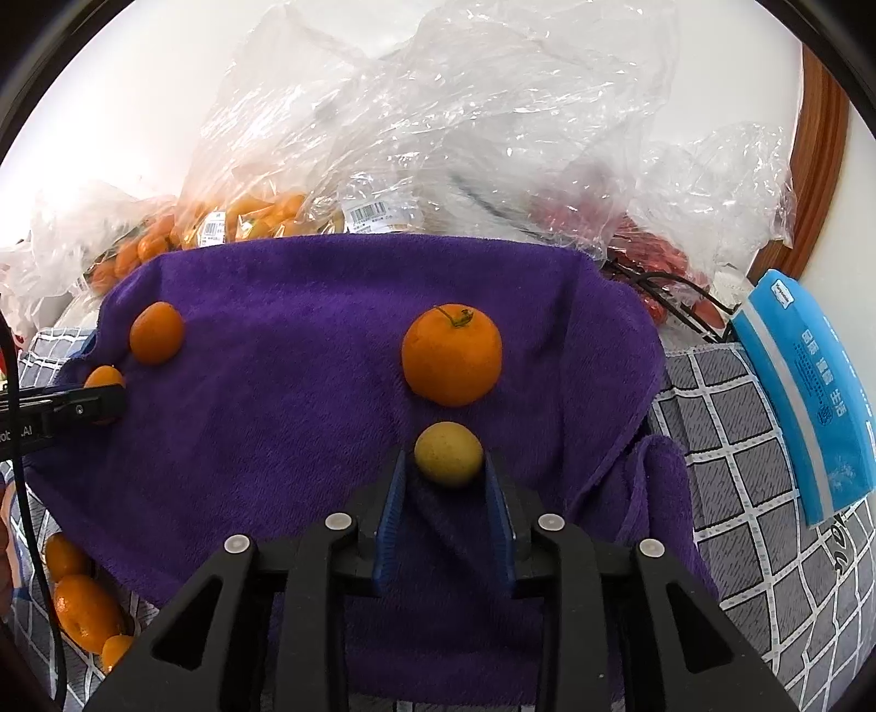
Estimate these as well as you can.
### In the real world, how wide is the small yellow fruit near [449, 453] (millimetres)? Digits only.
24

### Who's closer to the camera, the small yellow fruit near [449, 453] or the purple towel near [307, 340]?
small yellow fruit

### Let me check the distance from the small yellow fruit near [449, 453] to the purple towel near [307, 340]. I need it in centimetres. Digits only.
10.8

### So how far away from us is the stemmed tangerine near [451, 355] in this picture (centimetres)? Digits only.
12.8

